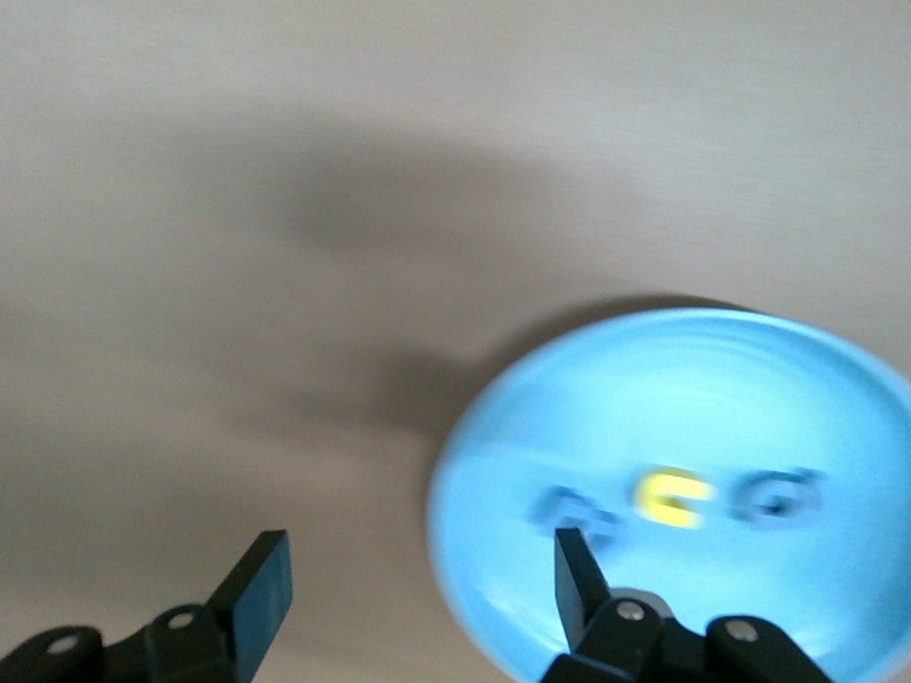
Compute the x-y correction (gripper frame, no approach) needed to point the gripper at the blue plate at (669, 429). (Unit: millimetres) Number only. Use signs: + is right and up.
[+97, +18]
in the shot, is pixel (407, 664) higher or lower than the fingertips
lower
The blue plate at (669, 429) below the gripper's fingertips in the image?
no
